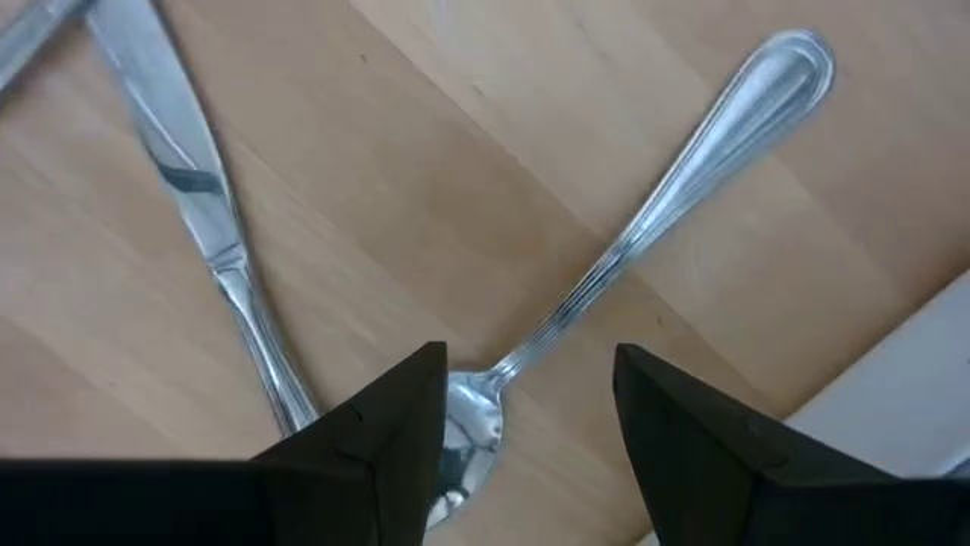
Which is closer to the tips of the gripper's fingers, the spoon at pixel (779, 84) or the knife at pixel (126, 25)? spoon
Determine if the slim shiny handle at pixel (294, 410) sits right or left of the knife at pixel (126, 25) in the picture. right
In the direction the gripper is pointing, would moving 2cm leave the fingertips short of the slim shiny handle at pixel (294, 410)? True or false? true
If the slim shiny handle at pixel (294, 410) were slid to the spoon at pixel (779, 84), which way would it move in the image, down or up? up
